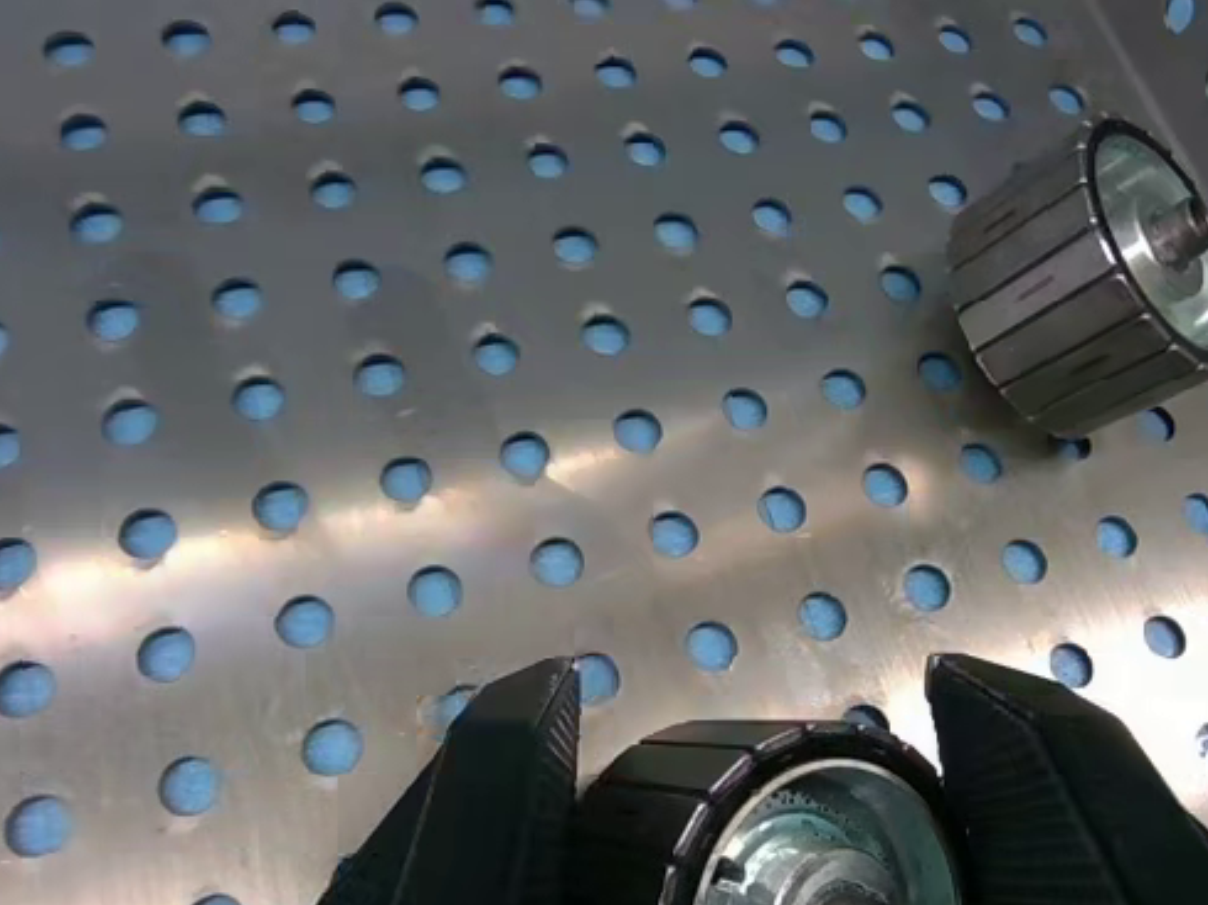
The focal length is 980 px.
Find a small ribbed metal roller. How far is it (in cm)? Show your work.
Location: (1093, 282)
Opposite edges: (1031, 164), (1150, 402)
Span in the image = sqrt((1150 - 1031)^2 + (402 - 164)^2) = 266 px
Real span ≈ 4.0 cm
Depth = focal length * real span / span in the image = 980 * 4.0 / 266 = 14.7 cm
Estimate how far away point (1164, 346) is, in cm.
13.8
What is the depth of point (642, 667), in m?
0.132
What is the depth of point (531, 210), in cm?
15.4
